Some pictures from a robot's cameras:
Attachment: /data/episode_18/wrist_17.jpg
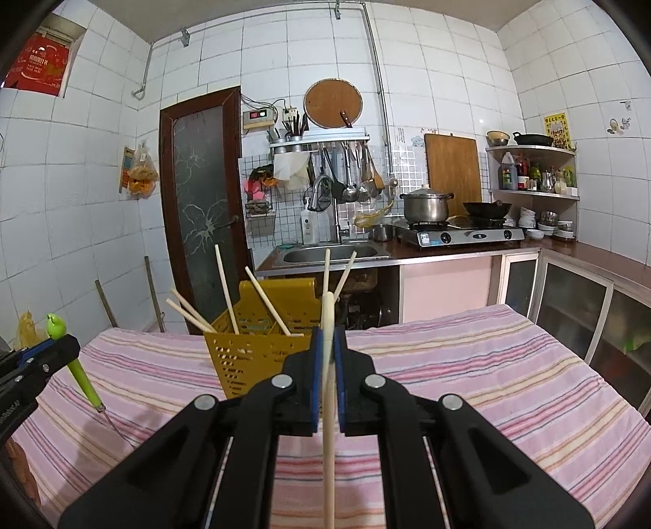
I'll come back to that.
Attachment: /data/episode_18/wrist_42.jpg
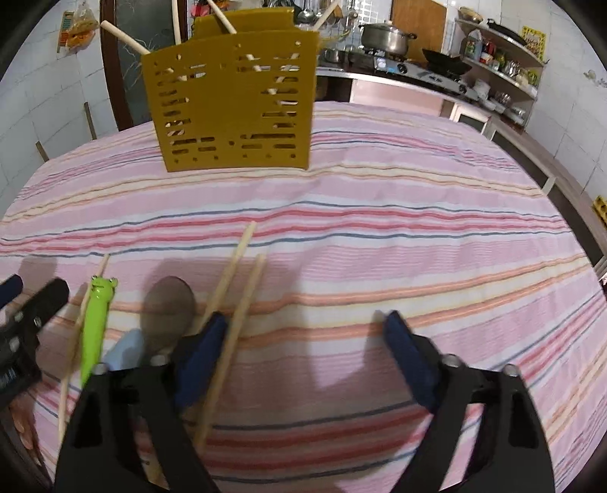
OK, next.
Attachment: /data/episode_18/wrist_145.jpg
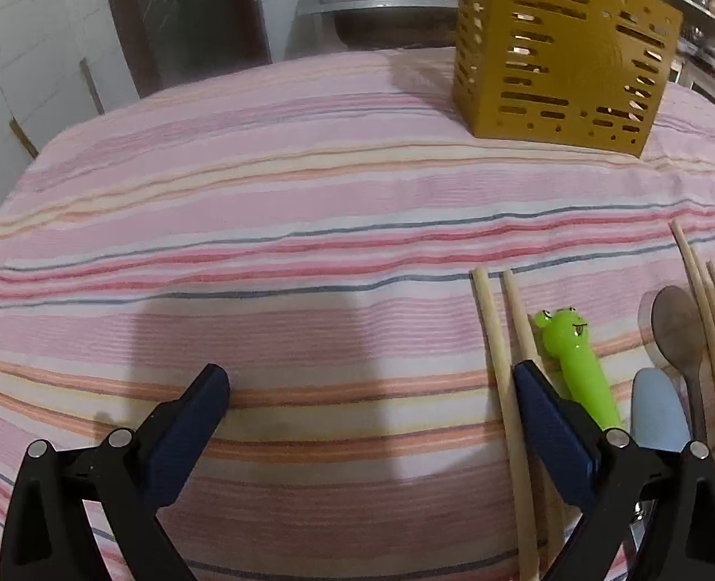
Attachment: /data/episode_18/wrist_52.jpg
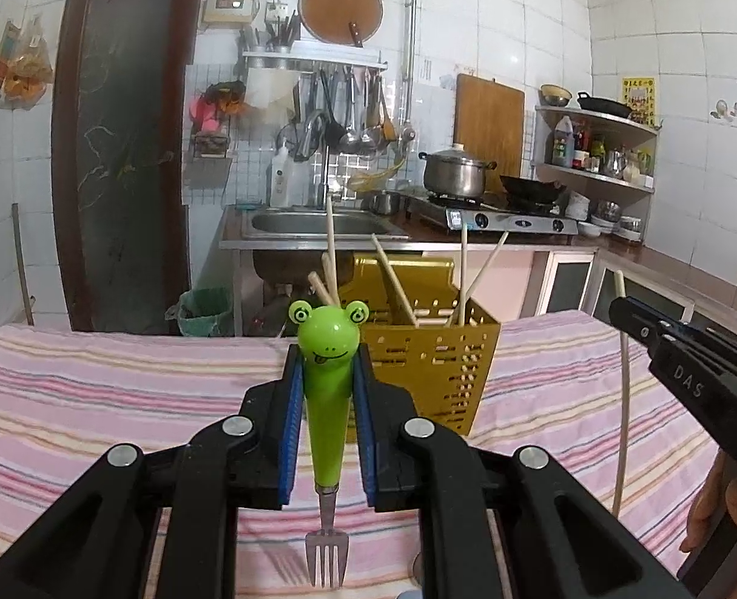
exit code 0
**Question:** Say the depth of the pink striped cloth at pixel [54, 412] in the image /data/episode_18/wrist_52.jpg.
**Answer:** About 0.27m from the camera.

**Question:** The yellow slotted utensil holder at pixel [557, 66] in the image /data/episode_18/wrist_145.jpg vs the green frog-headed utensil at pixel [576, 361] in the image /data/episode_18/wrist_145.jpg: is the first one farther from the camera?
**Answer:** Yes.

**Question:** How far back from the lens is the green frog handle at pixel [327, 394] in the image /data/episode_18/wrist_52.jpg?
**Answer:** Its depth is about 0.12m.

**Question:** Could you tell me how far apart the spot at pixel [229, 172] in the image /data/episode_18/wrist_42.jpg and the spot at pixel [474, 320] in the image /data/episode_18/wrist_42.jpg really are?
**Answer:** My estimate is 0.23m.

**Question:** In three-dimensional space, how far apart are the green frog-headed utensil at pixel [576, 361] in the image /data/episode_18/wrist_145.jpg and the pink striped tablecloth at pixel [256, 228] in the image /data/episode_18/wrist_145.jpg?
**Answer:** My estimate is 0.15m.

